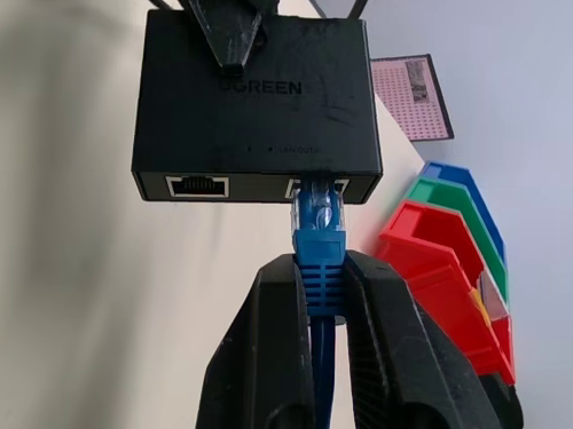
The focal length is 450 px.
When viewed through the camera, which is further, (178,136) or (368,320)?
(178,136)

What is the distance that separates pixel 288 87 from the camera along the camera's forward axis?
0.117m

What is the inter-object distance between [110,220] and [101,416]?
0.288ft

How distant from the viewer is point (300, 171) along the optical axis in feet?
0.357

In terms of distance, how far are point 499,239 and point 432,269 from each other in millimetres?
269

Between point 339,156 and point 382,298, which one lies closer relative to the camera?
point 382,298

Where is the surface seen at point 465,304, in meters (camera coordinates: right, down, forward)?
(0.163, 0.083, 0.413)

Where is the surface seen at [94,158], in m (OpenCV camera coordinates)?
(-0.094, -0.028, 0.219)

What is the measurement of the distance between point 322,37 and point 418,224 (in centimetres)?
41.7

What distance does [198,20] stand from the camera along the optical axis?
0.391 feet

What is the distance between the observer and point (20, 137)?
190mm

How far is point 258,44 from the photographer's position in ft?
0.398

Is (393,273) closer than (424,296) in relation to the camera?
Yes

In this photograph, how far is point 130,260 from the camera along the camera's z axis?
0.701 ft

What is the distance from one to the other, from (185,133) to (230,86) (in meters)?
0.018

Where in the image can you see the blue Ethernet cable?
[318,232]

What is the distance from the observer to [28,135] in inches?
7.63

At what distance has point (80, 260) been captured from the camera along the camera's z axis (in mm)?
192
